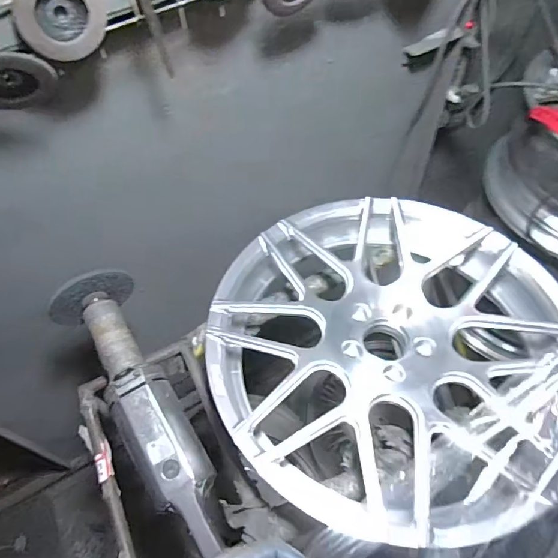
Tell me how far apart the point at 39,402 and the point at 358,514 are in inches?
31.18

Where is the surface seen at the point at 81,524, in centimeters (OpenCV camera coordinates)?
(-52.9, 65.6, 113.9)

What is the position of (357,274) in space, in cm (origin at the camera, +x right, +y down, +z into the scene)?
(12.2, -0.7, 69.0)

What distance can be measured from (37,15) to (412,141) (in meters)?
0.76

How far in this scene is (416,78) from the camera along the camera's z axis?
2.774 ft

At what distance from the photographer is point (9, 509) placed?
1143 millimetres

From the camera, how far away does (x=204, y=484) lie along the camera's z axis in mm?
554

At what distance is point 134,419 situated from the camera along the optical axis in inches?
22.59

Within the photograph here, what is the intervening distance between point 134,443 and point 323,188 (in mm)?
644

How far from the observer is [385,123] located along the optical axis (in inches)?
35.58

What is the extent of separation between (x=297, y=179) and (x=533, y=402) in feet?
1.92

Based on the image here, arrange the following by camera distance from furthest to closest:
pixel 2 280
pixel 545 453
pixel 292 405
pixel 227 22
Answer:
pixel 292 405
pixel 2 280
pixel 227 22
pixel 545 453

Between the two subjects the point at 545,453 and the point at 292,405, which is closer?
the point at 545,453

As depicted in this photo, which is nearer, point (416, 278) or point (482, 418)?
point (482, 418)

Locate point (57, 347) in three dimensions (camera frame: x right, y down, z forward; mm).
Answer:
(-506, 157, 965)

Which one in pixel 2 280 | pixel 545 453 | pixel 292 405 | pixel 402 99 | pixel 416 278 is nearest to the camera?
pixel 545 453

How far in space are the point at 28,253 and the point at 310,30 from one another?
0.63 m

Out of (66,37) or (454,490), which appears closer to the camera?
(66,37)

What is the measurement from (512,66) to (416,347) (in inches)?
30.94

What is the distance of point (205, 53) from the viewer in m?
0.61

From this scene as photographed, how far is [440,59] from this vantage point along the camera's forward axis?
0.83m

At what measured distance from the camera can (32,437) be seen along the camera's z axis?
97.0 cm

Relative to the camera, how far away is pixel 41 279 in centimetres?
84.8
